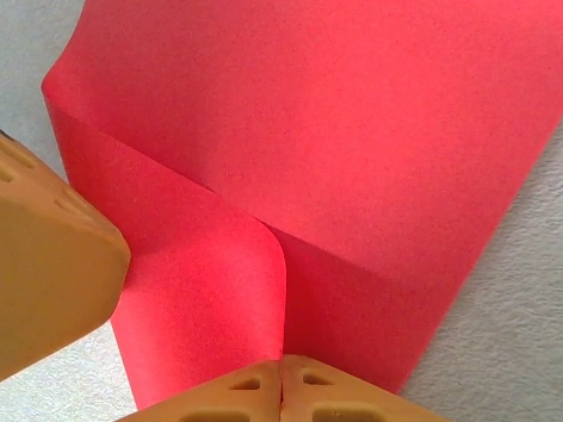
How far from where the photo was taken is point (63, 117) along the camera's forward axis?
0.114m

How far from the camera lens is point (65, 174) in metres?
0.118

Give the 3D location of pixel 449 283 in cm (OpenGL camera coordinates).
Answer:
(2.8, -1.2, -7.9)

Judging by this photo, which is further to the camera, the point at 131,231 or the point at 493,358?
the point at 131,231

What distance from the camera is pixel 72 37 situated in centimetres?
11.1

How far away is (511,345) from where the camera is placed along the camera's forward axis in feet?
0.251

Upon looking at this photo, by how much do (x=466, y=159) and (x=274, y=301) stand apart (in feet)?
0.145

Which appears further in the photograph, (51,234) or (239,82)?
(239,82)

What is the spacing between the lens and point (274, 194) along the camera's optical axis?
9.1 centimetres

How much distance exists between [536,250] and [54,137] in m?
0.110

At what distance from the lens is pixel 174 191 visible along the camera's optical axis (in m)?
0.101

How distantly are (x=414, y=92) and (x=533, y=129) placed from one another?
19 millimetres

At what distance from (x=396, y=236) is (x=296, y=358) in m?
0.031

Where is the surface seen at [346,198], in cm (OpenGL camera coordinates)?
(1.2, 0.2, -8.5)

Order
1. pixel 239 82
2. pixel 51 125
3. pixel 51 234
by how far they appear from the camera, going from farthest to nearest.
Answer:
pixel 51 125 → pixel 239 82 → pixel 51 234

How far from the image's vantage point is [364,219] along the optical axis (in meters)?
0.084

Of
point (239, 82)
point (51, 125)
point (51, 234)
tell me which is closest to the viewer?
point (51, 234)

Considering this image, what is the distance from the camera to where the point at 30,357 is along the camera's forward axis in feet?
0.230

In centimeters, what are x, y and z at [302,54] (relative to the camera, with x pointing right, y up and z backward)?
(0.4, 2.9, -8.6)

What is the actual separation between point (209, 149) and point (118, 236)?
0.086 feet

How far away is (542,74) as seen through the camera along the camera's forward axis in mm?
70

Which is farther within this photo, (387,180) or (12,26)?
(12,26)
